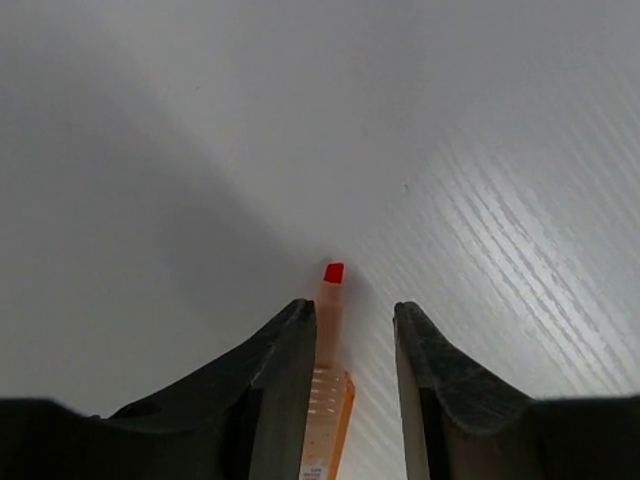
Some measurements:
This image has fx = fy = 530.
The orange marker is located 3.1 cm from the end effector's fingertips.
